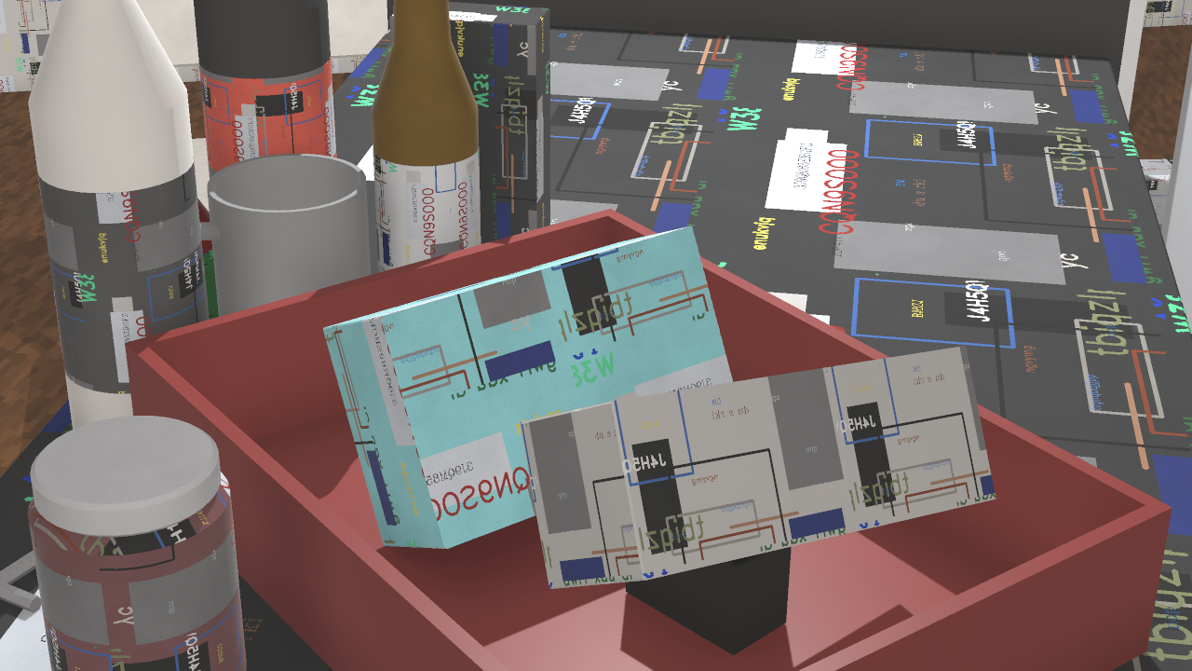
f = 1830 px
What is the depth value of the box located at (509, 368)?
A) 33.2 inches
B) 49.9 inches

A)

So how far away from us is the spot at pixel (979, 106) in this picture?
A) 181.9 inches
B) 57.2 inches
C) 102.0 inches
D) 32.0 inches

B)

Give the depth of the spot at pixel (869, 646) relative to the camera.
A) 8.6 inches
B) 15.2 inches
C) 27.0 inches

C)

Depth comparison between the spot at pixel (262, 23) and the spot at pixel (553, 458): which is farther?
A) the spot at pixel (553, 458)
B) the spot at pixel (262, 23)

B)

